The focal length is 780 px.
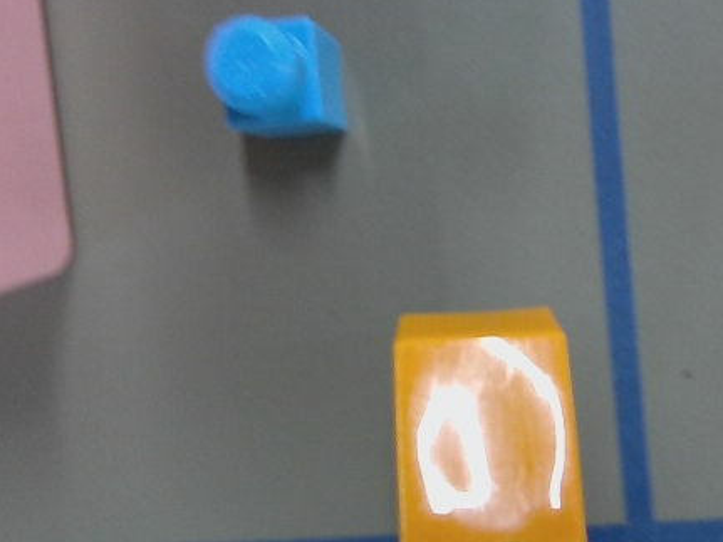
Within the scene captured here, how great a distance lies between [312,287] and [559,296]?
0.089 meters

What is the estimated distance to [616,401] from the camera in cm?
26.9

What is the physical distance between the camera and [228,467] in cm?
29.8

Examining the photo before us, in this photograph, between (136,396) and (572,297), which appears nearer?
(572,297)

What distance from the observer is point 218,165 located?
288mm

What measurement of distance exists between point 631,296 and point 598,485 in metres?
0.069

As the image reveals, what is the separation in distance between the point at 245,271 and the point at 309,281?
0.079 feet

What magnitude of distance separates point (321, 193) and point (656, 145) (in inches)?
4.69

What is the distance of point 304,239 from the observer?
28.5 centimetres

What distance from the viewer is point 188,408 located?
29.9 cm

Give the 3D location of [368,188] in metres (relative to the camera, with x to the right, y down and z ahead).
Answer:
(0.002, -0.030, 0.279)

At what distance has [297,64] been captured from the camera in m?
0.229

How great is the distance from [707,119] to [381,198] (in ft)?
0.380

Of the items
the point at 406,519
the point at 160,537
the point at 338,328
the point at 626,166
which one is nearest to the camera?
the point at 406,519

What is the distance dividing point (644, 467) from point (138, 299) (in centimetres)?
19.5

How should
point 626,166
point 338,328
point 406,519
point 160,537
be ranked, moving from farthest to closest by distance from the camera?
1. point 160,537
2. point 338,328
3. point 626,166
4. point 406,519

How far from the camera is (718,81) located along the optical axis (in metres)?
0.252

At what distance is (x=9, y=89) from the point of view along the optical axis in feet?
0.876

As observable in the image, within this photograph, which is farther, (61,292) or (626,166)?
(61,292)

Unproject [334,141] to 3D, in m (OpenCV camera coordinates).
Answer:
(-0.010, -0.046, 0.279)

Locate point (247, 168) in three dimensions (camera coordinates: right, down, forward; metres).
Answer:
(-0.041, -0.037, 0.286)

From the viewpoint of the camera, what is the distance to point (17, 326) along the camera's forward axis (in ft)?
1.013
